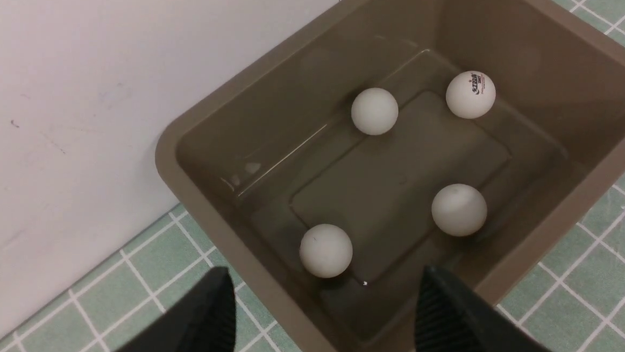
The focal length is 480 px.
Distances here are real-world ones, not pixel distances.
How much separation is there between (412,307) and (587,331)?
0.123 m

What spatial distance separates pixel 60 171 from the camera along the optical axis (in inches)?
11.70

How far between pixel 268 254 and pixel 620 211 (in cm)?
28.1

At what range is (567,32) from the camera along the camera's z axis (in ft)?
1.193

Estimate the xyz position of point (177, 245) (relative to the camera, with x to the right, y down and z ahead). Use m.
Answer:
(-0.111, 0.057, 0.398)

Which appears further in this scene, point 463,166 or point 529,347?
point 463,166

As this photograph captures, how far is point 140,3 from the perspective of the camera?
249 millimetres

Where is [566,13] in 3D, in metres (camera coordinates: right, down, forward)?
(0.193, -0.123, 0.370)

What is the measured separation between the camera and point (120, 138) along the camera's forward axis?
1.027ft

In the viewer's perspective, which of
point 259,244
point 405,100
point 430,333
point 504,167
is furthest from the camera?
point 405,100

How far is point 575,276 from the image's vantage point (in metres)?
0.365

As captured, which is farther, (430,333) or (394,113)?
(394,113)

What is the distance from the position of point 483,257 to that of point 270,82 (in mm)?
199

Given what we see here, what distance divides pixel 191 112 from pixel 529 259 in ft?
0.782

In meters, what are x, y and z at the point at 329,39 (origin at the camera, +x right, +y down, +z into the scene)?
(0.013, -0.105, 0.375)

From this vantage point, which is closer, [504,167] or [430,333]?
[430,333]

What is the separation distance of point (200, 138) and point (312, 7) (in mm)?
127

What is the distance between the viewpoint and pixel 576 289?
1.184 feet

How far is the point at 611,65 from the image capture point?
1.147 feet

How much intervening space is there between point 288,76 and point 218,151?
0.077 meters

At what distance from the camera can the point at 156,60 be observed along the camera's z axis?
0.930 ft

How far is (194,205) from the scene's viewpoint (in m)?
0.316

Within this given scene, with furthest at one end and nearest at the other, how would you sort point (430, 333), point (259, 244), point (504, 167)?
point (504, 167), point (259, 244), point (430, 333)
